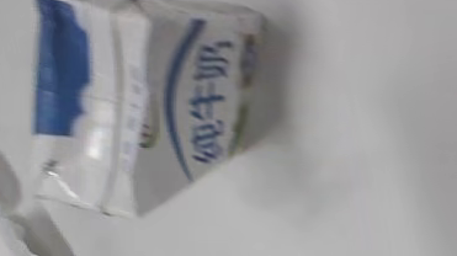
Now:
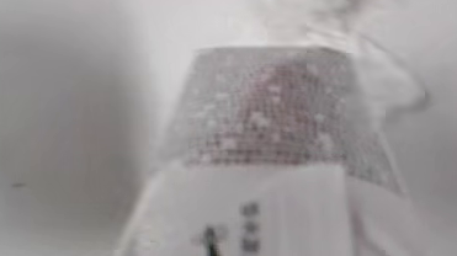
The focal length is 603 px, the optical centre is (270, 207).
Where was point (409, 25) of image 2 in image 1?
out of view
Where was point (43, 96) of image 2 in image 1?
out of view
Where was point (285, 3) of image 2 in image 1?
out of view
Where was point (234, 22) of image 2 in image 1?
out of view
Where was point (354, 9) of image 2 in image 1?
out of view
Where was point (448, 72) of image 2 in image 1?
out of view
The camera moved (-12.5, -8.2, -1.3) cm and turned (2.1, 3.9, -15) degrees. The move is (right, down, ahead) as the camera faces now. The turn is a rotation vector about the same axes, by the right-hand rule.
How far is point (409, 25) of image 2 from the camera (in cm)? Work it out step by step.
Match in image 1: out of view, so can't triangulate
Depth ≈ 29.2 cm
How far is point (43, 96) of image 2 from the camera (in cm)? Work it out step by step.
Match in image 1: out of view, so can't triangulate
Depth ≈ 35.9 cm
